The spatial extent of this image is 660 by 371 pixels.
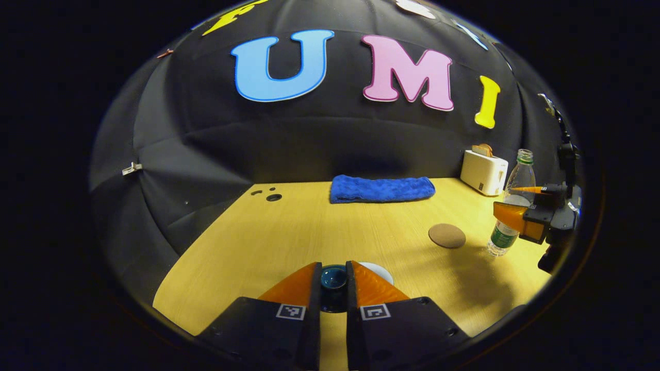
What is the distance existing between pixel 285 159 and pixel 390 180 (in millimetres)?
380

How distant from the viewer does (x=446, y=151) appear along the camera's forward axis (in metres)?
0.510

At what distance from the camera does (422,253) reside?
25.8 cm

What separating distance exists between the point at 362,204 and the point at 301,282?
39.0cm

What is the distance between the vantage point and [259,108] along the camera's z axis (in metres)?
0.430

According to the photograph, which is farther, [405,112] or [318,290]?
[405,112]

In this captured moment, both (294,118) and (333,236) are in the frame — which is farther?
(294,118)

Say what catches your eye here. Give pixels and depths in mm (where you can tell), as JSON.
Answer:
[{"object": "white toaster", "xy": [483, 172]}, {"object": "round brown coaster", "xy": [447, 235], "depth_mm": 288}, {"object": "wooden table", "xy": [289, 242], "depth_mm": 320}, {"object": "teacup lid", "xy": [333, 278], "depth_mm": 118}, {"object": "folded blue towel", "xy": [381, 188], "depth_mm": 513}, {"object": "bottle", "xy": [505, 236]}]

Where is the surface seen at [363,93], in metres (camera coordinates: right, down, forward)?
(0.102, -0.327, 0.413)

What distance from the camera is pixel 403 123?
0.464 metres

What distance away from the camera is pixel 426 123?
0.456 metres

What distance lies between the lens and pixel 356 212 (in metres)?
0.433

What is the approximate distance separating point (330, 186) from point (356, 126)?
26.1 cm

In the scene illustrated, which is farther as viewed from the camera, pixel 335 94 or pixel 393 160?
pixel 393 160

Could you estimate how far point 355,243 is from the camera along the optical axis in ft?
1.024

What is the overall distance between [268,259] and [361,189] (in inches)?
14.44

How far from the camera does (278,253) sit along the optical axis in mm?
287

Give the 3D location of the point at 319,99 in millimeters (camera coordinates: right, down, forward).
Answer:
(-33, -304, 428)
